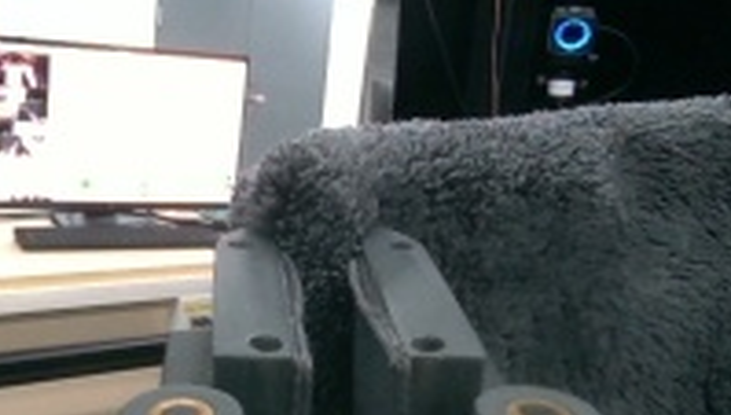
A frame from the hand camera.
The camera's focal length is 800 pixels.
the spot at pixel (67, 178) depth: 1.65 m
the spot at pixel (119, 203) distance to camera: 1.72 m
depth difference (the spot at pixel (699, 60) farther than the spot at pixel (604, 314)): 1.18 m
